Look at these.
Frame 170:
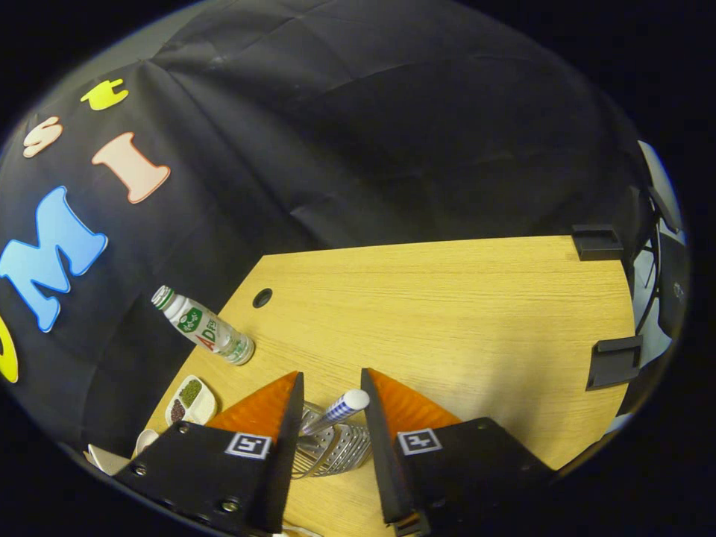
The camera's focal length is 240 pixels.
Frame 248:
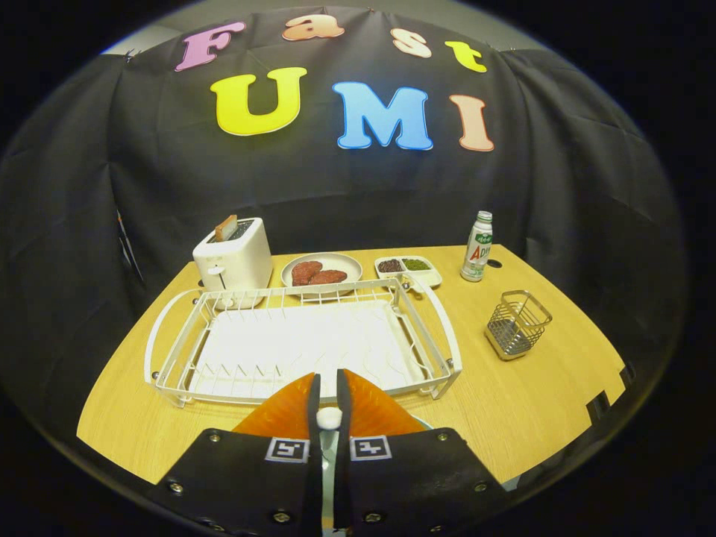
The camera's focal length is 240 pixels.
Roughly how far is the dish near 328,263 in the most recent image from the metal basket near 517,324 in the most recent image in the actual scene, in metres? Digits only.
0.505
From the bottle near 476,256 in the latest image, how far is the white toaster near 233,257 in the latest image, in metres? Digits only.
0.554
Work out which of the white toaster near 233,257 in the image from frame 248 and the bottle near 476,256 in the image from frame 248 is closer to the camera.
white toaster
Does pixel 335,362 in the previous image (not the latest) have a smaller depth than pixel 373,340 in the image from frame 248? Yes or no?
yes
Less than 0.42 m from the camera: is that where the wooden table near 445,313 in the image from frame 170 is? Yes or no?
yes
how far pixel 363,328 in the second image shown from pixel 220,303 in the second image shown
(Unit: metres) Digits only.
0.294
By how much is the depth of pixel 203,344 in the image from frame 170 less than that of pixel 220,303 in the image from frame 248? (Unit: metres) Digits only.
0.130
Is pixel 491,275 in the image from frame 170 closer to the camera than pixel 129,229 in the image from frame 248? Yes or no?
yes
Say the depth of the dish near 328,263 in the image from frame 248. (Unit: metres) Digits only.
0.677
